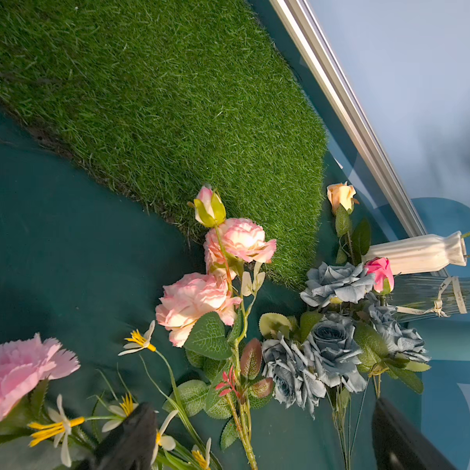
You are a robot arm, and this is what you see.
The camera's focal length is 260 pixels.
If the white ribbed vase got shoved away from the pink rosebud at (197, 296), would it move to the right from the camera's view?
yes
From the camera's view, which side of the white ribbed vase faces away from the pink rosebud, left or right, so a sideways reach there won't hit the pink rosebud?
right
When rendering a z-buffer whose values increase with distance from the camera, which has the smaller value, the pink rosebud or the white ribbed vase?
the pink rosebud
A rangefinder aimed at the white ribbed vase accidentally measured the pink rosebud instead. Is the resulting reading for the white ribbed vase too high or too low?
too low
